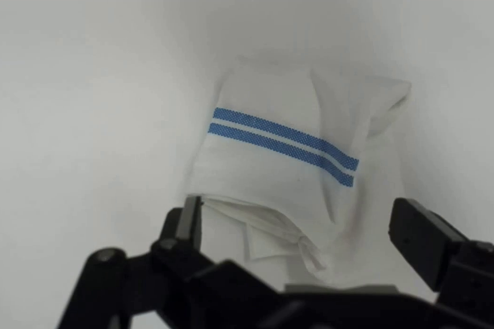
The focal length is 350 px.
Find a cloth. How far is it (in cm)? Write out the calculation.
Position in the image: (299, 113)
Edges: (254, 258), (322, 67)
Apparent size = sqrt((322 - 254)^2 + (258 - 67)^2) = 203 px
Physical size: about 19.8 cm
Distance from the camera = focal length * physical size / apparent size = 350 * 19.8 / 203 = 34.1 cm
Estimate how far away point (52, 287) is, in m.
0.391
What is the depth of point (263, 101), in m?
0.334
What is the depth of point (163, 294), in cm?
11.6
